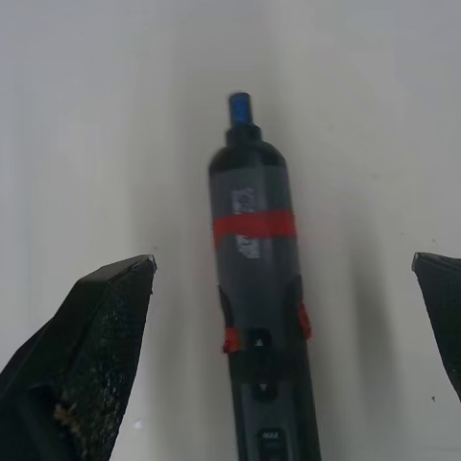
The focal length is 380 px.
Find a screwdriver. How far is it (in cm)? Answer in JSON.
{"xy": [258, 288], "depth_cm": 14.2}
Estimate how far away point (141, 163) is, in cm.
18.7
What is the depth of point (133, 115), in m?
0.192
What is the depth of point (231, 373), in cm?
14.7
